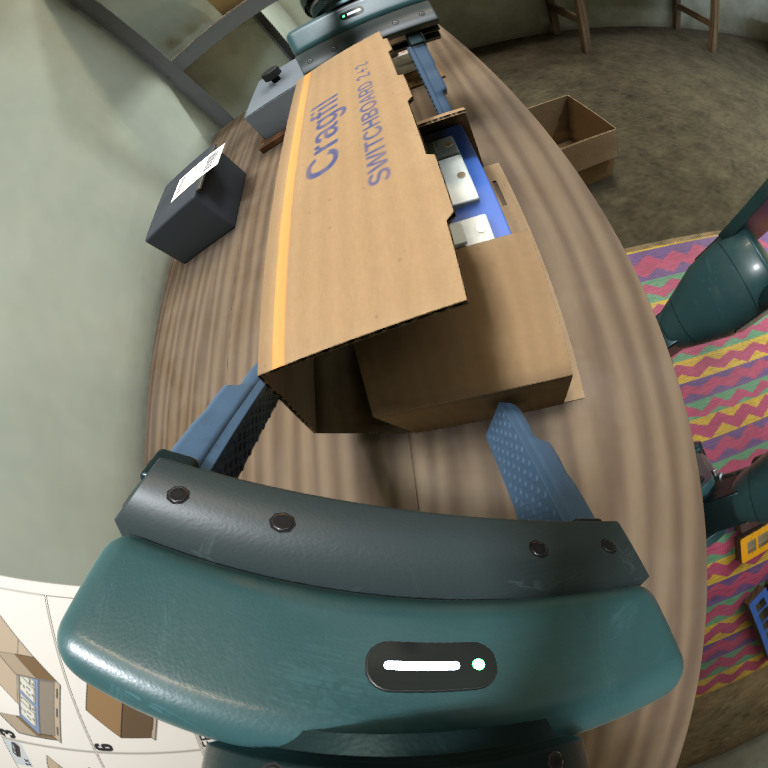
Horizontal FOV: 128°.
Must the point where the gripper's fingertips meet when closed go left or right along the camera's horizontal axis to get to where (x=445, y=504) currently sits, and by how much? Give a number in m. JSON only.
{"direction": "right", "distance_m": 0.034}

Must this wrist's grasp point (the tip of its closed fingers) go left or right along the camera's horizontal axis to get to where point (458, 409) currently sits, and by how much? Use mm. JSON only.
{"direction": "right", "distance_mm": 33}

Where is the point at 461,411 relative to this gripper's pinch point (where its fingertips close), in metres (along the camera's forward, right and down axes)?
(0.013, 0.035, 0.006)

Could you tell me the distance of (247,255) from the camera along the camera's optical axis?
0.344m

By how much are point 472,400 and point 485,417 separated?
45mm

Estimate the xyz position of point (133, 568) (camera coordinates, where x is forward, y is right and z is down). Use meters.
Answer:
(0.037, -0.038, 0.028)

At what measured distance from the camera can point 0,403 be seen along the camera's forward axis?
0.190 m

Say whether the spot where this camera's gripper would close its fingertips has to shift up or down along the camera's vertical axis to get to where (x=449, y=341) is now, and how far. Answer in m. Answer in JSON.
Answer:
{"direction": "up", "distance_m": 0.025}

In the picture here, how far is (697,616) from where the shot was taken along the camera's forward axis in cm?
10.8

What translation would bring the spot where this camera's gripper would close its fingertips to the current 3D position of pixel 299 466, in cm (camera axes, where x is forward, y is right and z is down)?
(9.4, -6.5, 5.4)

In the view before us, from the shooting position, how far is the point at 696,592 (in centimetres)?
11.3

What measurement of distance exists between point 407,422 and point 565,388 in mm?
81

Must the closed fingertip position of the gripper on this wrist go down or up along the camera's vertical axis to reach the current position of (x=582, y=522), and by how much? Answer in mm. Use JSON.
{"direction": "down", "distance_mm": 26}

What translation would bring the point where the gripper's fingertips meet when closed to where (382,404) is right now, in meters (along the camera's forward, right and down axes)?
(0.004, -0.003, 0.002)

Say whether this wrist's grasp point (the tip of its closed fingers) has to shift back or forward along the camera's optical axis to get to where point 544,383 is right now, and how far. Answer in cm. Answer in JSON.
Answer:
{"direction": "back", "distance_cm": 1.9}

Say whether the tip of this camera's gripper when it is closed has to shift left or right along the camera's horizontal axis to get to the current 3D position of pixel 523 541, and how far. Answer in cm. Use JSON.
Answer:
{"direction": "right", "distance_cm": 2.6}

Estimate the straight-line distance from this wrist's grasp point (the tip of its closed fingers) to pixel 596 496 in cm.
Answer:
12.8

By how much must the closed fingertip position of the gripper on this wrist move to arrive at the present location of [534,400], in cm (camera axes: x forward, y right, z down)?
(0.8, 7.2, 0.1)

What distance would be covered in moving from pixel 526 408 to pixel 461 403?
51 millimetres

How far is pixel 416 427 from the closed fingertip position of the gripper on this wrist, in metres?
0.048
